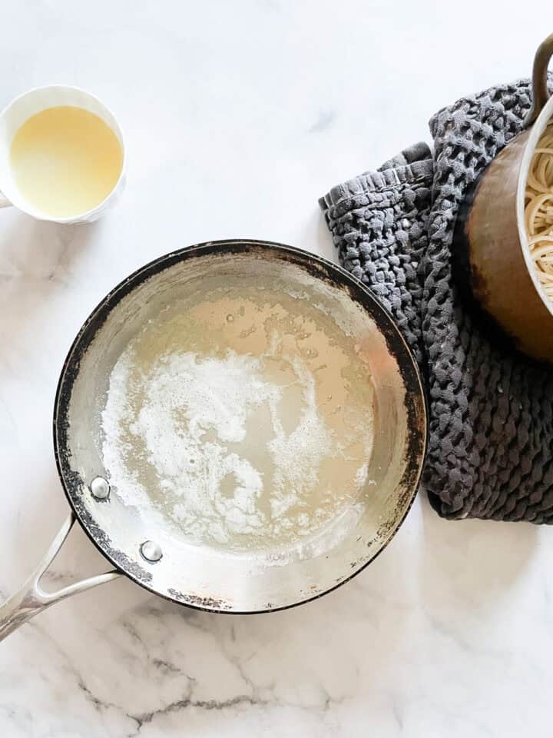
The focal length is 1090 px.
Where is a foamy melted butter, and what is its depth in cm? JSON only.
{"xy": [240, 419], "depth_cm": 74.6}
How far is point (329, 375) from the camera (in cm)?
74.9
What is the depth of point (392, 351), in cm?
71.4
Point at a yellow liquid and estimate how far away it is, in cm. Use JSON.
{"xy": [65, 161], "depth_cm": 73.4}
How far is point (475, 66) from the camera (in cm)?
77.8
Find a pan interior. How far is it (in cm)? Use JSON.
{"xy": [239, 430], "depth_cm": 74.6}
